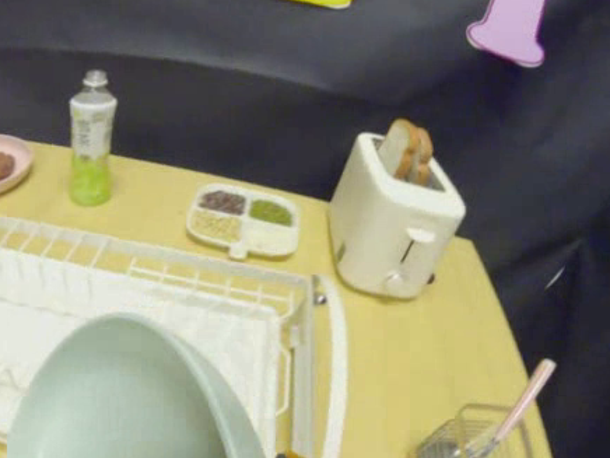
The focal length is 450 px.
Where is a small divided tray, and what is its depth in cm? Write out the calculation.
Location: (244, 220)
Opposite edges: (189, 210), (299, 238)
Span in the image = √((299 - 189)² + (238 - 210)²) = 114 px
Real span ≈ 17.2 cm
Distance from the camera = focal length × real span / span in the image = 450 × 17.2 / 114 = 67.9 cm
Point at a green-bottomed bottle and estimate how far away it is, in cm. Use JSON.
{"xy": [91, 139], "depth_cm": 54.0}
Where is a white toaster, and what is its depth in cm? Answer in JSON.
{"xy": [393, 217], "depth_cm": 52.7}
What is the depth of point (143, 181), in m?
0.735
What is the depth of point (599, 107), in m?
0.662
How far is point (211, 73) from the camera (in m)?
0.704
